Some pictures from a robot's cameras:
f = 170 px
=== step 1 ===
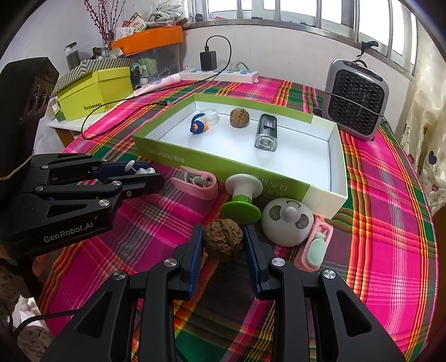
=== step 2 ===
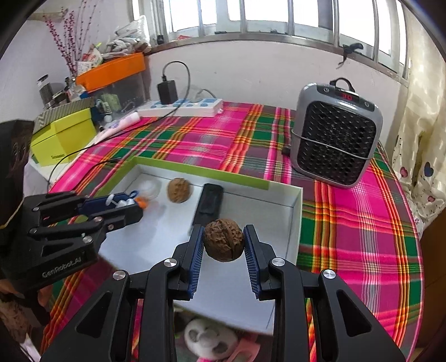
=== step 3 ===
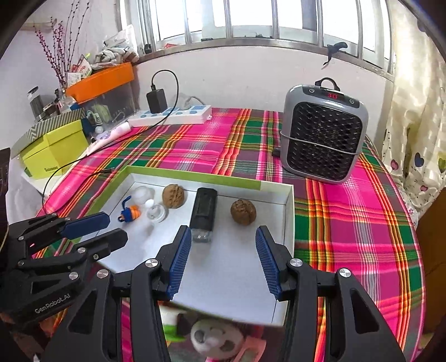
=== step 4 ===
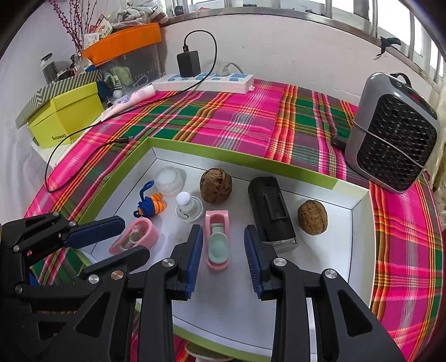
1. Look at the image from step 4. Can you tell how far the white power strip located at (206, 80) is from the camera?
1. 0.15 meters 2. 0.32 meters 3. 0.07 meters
2.
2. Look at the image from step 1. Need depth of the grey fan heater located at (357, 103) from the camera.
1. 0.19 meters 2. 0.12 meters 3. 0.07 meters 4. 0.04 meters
1.
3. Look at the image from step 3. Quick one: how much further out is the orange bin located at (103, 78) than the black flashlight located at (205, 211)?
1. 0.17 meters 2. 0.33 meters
1.
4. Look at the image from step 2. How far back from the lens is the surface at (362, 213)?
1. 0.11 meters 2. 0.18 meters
2.
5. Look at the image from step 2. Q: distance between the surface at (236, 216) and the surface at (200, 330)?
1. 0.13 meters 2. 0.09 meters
1.
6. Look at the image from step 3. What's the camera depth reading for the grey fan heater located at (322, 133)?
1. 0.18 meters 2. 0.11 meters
1.
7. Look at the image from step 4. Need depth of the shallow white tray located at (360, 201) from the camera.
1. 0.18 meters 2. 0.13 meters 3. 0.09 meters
2.
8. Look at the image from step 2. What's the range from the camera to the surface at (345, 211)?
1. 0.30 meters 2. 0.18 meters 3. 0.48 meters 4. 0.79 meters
2.
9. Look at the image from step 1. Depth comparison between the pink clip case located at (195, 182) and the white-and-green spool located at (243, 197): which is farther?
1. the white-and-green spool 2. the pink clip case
2.
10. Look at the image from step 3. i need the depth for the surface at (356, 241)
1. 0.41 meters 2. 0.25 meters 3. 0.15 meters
3.
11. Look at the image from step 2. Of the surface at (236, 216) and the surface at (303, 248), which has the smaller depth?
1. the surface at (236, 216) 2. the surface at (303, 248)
2.
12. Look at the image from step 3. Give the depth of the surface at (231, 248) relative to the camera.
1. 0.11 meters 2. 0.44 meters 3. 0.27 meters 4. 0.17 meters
4.
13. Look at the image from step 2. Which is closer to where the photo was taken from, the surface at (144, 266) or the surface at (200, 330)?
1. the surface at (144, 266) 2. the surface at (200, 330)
2.
